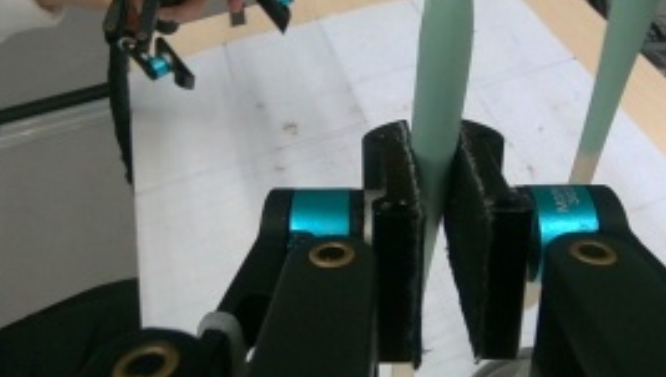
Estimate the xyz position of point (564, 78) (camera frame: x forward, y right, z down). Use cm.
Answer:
(57.9, 25.8, -12.2)

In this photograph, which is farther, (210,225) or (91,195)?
(91,195)

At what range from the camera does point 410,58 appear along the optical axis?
0.628m

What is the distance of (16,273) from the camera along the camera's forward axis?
129.6 centimetres

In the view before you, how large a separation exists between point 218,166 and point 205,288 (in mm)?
137

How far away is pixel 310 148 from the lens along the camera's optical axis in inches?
22.27

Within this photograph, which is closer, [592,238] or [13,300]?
[592,238]

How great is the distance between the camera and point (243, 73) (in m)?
0.651

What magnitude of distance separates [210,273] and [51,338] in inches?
9.60

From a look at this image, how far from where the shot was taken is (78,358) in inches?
23.61

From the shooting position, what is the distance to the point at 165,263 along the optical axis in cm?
50.8

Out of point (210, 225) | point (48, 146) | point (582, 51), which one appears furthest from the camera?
point (48, 146)

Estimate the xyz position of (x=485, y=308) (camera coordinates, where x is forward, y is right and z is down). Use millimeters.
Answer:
(83, 23, 18)

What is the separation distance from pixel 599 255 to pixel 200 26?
74.6 centimetres

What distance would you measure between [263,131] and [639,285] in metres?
0.544

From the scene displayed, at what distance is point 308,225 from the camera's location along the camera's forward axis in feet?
0.285

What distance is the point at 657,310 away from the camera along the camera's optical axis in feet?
0.188
